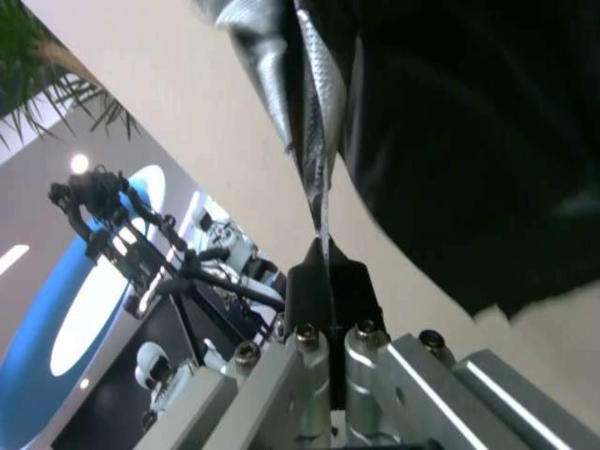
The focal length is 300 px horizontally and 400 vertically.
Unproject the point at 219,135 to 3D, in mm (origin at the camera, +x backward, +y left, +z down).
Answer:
(-498, 136, -112)

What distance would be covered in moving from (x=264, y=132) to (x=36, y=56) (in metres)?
1.115

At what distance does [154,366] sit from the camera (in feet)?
5.176

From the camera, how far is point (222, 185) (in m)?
0.585

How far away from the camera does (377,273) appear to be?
1.536 ft

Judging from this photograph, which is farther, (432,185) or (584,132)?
(432,185)

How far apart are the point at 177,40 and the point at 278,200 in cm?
22.8

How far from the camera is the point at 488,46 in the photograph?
0.606 ft

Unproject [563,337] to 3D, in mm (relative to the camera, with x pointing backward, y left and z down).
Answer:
(-354, -306, 97)

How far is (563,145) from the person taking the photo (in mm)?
185

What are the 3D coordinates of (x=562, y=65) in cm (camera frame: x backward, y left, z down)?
(-17.2, -14.8, -6.9)

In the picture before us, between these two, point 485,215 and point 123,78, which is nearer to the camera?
point 485,215

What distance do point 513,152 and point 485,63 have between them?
49 mm

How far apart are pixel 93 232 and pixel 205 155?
0.568 m

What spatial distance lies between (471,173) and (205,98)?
0.383 metres

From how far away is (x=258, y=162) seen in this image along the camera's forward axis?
0.478m

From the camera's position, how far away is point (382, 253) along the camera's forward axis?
0.438 m

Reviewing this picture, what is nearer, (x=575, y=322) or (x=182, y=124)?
(x=575, y=322)

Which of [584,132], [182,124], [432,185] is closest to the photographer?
[584,132]

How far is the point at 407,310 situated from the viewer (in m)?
0.480

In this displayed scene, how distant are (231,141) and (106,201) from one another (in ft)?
2.477

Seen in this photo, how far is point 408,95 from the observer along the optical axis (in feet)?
0.728

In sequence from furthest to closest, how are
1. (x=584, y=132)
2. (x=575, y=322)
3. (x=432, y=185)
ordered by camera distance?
(x=575, y=322) → (x=432, y=185) → (x=584, y=132)
